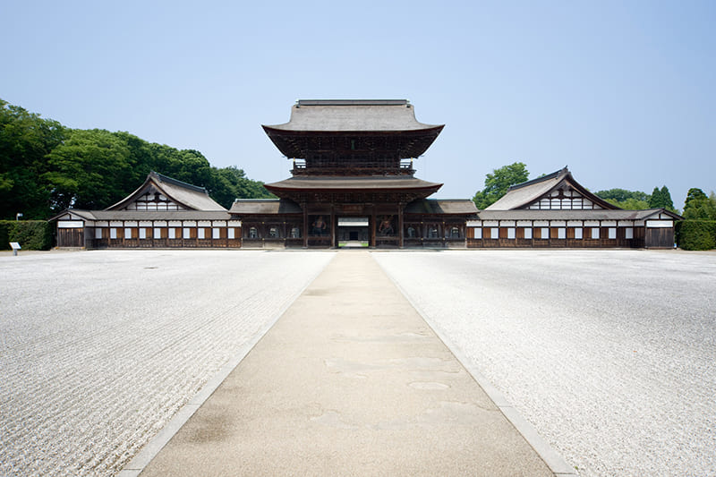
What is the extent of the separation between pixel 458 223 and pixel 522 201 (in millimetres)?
12263

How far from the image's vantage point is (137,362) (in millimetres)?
4426

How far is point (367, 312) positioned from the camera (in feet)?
22.8

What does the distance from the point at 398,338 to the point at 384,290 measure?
4276 mm

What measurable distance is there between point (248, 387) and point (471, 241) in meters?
32.9

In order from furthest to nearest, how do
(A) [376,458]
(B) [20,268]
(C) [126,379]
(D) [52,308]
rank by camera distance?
(B) [20,268] → (D) [52,308] → (C) [126,379] → (A) [376,458]

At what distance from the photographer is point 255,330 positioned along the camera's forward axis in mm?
5812

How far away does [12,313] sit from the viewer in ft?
24.0

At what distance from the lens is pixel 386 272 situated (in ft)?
45.4

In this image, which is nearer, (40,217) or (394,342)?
(394,342)

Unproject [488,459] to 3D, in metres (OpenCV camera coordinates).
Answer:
(0.91, 1.55, 2.45)

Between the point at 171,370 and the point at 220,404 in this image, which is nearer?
the point at 220,404

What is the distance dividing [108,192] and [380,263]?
42.3 m

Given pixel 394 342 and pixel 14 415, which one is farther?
pixel 394 342

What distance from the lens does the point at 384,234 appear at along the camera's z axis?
3247cm

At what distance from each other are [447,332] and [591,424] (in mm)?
2818

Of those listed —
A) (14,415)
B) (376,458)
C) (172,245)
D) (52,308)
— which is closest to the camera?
(376,458)

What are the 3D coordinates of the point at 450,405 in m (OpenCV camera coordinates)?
(0.86, 1.55, 3.24)

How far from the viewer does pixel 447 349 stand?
4.79 m

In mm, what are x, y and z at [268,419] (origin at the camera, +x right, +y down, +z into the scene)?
(-763, 1550, 3002)

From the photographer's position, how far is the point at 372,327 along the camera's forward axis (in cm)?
592

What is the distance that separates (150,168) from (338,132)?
3914 cm

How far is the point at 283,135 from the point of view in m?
31.5
